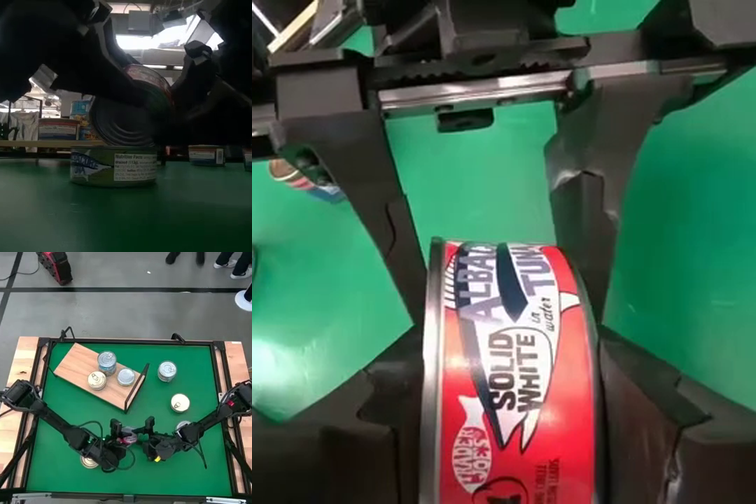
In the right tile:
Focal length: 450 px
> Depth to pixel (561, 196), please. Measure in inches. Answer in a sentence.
Pixel (561, 196) has a depth from the camera of 6.1 inches.
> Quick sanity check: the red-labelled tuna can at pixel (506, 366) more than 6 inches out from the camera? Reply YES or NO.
NO
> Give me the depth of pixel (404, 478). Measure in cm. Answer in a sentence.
Pixel (404, 478) appears at a camera distance of 6.3 centimetres.
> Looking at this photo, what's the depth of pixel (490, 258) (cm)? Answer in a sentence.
The distance between the lens and pixel (490, 258) is 10.1 centimetres.
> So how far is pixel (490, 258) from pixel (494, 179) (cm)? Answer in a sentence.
A straight line from pixel (490, 258) to pixel (494, 179) would be 16.3 centimetres long.
